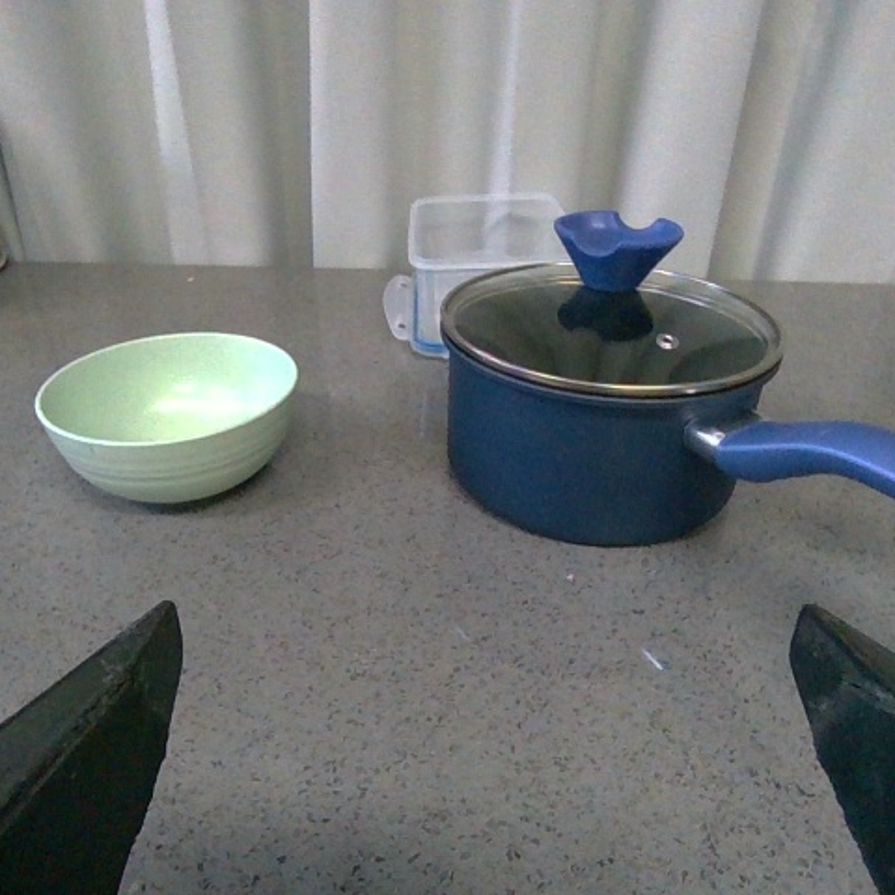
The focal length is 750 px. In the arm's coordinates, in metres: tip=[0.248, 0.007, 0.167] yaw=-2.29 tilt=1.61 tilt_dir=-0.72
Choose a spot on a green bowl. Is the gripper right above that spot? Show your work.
Green bowl: pixel (163, 418)
Where the gripper would land: below the picture
Gap right in the picture ≈ -0.160 m
Gap up in the picture ≈ 0.319 m
Picture right, in the arm's axes = (cos(yaw), sin(yaw)) = (cos(-2.29), sin(-2.29)) = (-0.659, -0.752)
Picture up, in the arm's axes = (-sin(yaw), cos(yaw)) = (0.752, -0.659)
Move = gap right × picture right + gap up × picture up = -0.160 × (-0.659, -0.752) + 0.319 × (0.752, -0.659) = (0.345, -0.090) m
Goal = tip + move = (0.248, 0.007) + (0.345, -0.090) = (0.593, -0.083) m
Distance to move = √(0.345² + (-0.090)²) = 0.357 m
Lined up (within 0.02 m)? 0.357 ≥ 0.02, so no
